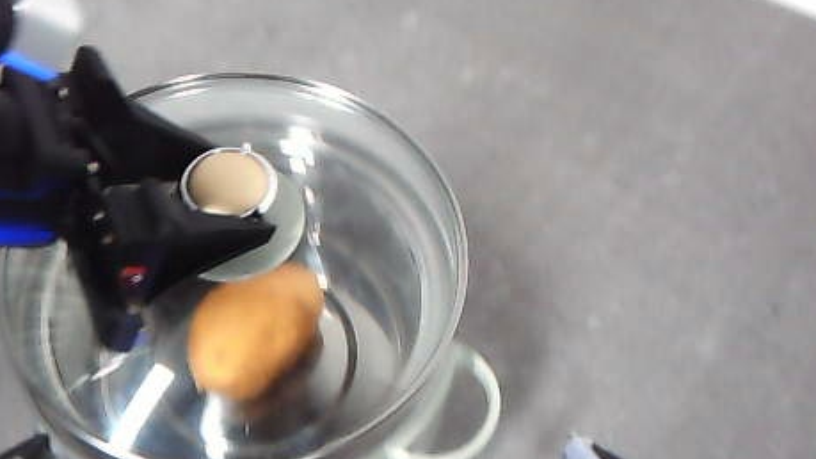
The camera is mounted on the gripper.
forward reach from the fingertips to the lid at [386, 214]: 0.33 metres
